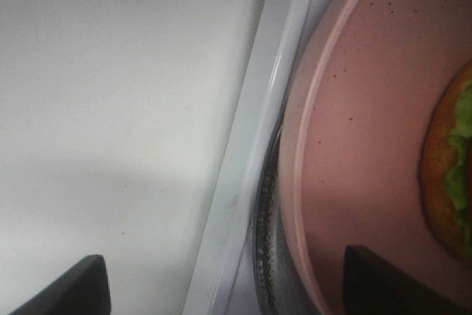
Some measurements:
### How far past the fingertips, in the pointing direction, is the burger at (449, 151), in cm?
4.8 centimeters

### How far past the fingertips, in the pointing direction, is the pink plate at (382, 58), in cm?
6.4 centimeters

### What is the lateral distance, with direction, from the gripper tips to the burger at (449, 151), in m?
right 0.090 meters

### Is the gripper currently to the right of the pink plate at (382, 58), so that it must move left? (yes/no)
no

